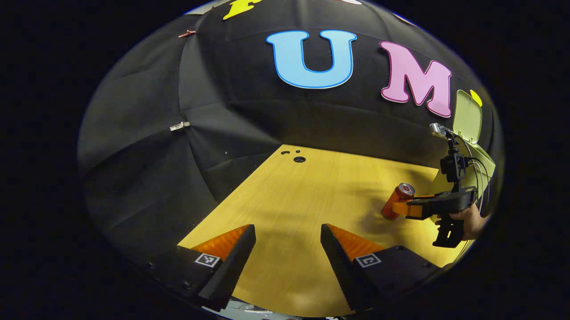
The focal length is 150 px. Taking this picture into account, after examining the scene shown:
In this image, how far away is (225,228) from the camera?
1.014 feet

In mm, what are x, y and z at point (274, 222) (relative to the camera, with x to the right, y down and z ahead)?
(-28, 170, 336)

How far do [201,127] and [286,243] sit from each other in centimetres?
65.6

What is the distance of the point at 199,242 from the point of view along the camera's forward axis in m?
0.256

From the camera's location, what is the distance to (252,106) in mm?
600

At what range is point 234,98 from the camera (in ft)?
1.932

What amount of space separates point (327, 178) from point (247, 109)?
50.1cm

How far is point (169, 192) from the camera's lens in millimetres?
500

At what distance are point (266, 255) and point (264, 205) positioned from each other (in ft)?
0.557

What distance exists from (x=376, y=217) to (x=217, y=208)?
0.461 m

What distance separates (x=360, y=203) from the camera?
0.377 meters

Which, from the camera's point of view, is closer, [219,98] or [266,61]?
[266,61]

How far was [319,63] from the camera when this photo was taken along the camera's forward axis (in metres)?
0.379

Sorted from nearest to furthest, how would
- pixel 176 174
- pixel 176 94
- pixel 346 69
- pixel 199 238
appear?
pixel 199 238
pixel 346 69
pixel 176 94
pixel 176 174

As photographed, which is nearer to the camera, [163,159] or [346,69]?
[346,69]

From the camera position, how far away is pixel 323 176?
0.508 m

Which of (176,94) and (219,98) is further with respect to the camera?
(219,98)

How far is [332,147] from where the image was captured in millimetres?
626

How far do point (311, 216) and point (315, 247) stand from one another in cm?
10.3

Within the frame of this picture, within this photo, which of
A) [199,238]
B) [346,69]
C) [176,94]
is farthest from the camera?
[176,94]

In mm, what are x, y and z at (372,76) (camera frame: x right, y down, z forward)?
(310, -356, 342)

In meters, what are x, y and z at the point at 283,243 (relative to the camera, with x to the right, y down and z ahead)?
(-0.004, 0.206, 0.280)

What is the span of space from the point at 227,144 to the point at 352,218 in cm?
68.1
